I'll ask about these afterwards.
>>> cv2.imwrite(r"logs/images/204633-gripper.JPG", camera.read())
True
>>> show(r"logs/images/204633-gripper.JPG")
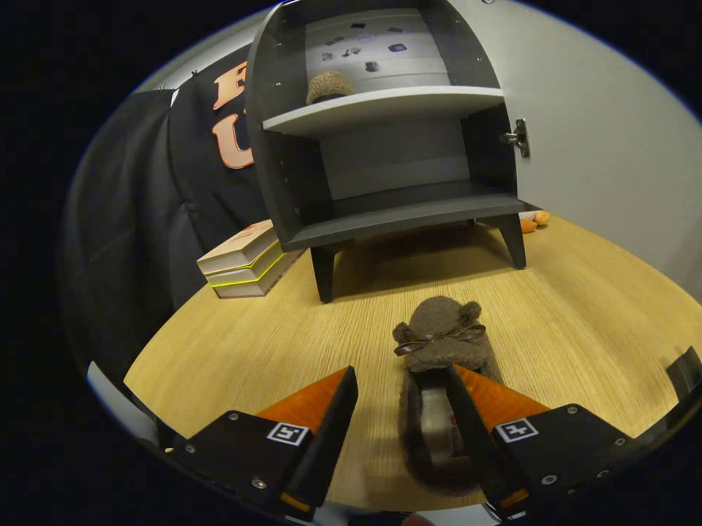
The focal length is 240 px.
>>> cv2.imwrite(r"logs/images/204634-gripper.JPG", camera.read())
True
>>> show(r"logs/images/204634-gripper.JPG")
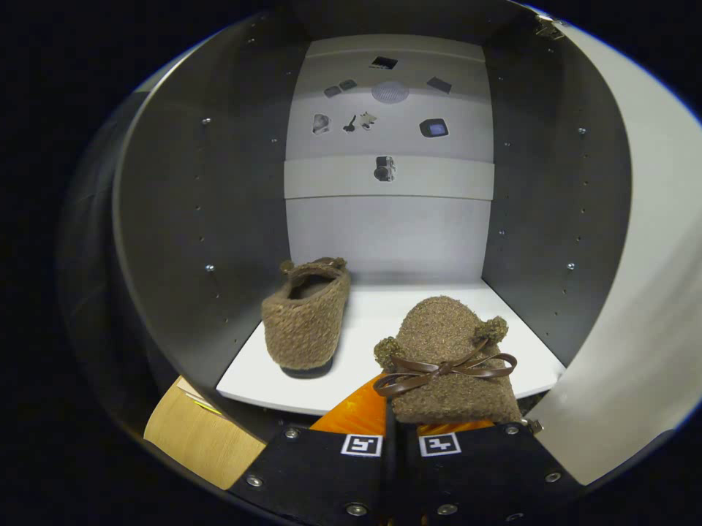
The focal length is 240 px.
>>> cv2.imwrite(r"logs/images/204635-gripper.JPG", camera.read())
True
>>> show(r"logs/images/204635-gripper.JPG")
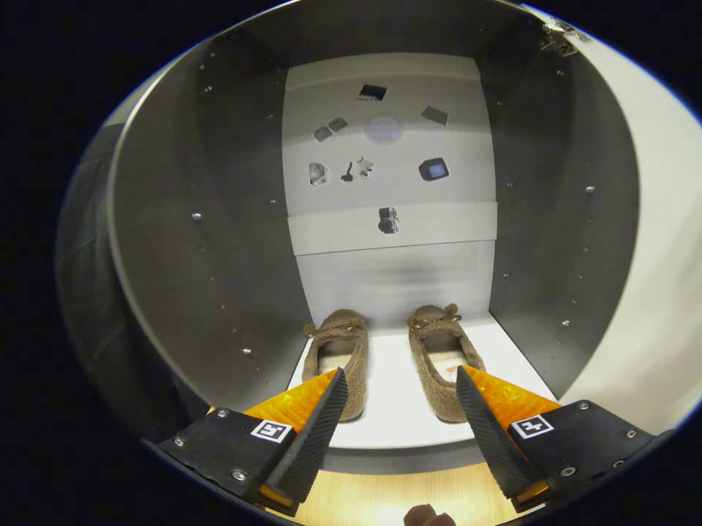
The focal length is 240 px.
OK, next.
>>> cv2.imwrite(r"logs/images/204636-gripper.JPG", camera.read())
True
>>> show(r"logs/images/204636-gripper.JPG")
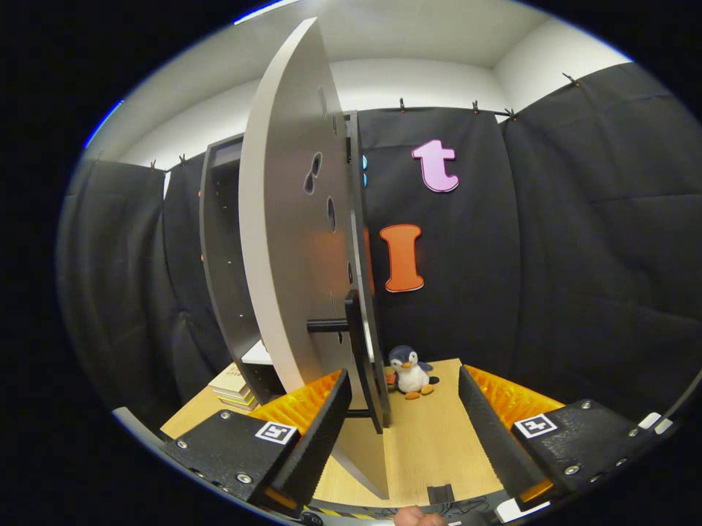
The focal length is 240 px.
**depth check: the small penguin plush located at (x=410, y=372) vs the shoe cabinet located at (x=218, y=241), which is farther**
the small penguin plush

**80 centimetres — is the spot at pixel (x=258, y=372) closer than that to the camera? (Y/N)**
Y

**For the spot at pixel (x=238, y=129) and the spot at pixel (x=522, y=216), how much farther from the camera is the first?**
about 19.0 centimetres

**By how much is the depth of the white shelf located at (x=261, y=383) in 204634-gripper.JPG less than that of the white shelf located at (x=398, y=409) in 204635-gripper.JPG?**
3.8 centimetres

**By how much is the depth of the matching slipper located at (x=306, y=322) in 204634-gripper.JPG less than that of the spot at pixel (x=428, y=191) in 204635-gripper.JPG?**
15.8 centimetres

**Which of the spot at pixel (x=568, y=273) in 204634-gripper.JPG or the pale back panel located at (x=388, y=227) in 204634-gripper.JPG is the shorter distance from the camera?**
the spot at pixel (x=568, y=273) in 204634-gripper.JPG

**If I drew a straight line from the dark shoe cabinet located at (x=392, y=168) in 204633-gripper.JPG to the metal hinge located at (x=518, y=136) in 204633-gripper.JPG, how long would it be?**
about 30.6 centimetres

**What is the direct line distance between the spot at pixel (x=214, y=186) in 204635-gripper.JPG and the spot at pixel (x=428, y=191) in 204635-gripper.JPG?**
about 29.1 centimetres

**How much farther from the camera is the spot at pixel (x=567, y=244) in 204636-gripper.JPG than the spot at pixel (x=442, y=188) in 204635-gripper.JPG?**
29.7 centimetres

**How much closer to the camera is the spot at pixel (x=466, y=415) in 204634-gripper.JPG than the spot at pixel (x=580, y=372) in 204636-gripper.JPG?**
44.2 centimetres

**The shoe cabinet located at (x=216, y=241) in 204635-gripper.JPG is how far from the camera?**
about 20.4 centimetres

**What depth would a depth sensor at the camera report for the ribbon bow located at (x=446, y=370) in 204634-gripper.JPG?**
about 10.1 centimetres

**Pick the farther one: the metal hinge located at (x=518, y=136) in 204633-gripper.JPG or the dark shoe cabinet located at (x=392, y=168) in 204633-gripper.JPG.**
the dark shoe cabinet

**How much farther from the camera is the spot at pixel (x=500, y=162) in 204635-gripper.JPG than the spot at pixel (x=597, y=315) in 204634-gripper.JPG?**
16.8 centimetres

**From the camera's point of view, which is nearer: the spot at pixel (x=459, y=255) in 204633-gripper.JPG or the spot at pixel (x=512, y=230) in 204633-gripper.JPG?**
the spot at pixel (x=512, y=230) in 204633-gripper.JPG

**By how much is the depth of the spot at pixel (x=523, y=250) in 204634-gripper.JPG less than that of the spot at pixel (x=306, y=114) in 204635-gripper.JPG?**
8.2 centimetres

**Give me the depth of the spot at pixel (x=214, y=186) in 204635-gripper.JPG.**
about 19.6 centimetres

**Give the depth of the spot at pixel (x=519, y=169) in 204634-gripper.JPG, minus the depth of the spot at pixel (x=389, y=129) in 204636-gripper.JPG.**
-66.8 centimetres

